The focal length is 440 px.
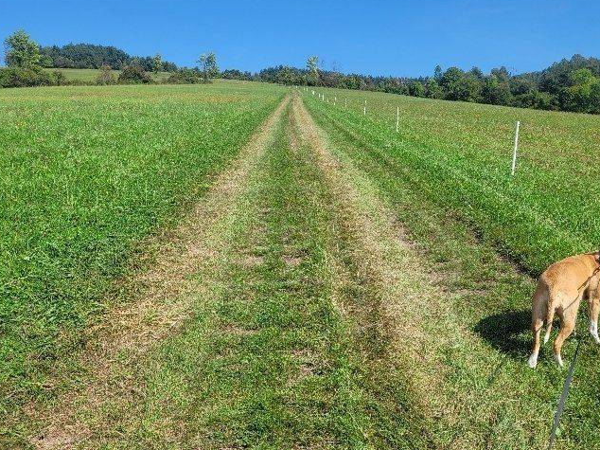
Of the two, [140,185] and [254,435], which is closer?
[254,435]

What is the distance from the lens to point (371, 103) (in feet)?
207

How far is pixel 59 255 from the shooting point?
684 centimetres

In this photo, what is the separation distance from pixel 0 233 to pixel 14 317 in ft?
9.30

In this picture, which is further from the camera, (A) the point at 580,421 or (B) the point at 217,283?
(B) the point at 217,283

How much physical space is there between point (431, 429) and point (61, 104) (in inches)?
1873

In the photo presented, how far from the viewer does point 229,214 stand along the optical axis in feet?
31.9

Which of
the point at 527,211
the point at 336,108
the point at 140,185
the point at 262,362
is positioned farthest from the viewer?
the point at 336,108

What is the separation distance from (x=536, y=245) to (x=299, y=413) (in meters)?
5.58

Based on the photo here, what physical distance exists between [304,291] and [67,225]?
4.60 metres

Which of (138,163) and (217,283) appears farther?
(138,163)

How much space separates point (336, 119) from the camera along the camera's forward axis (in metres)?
30.3

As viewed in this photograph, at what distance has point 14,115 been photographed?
2950 centimetres

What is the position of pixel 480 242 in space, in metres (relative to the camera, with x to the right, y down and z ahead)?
(3.34, 0.32, 8.08)

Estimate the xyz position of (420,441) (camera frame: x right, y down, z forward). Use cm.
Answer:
(99, 177, 354)

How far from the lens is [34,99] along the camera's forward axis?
5084 centimetres

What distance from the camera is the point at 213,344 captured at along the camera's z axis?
4.95 m

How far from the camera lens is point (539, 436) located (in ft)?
11.8

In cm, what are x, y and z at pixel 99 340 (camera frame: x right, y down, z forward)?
(-225, 130, 508)

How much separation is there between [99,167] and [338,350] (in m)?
10.5

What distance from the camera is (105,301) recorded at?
588 cm

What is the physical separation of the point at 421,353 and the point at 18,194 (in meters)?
9.05

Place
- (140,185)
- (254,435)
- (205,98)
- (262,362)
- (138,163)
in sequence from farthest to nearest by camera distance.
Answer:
1. (205,98)
2. (138,163)
3. (140,185)
4. (262,362)
5. (254,435)
